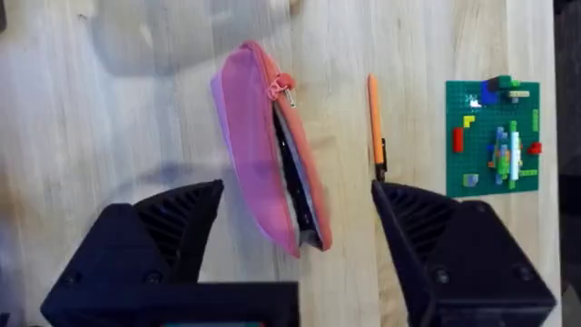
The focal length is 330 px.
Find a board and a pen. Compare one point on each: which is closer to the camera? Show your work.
Board: pixel (492, 136), depth ≈ 47.0 cm
Pen: pixel (376, 123), depth ≈ 42.2 cm
Comparison: 42.2 < 47.0
Closer to the camera: pen
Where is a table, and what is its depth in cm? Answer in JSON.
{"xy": [136, 118], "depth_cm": 35.7}
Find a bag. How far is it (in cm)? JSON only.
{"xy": [263, 173], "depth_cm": 31.8}
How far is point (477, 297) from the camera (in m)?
0.10
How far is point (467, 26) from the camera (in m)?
0.46
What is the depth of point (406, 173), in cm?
44.3
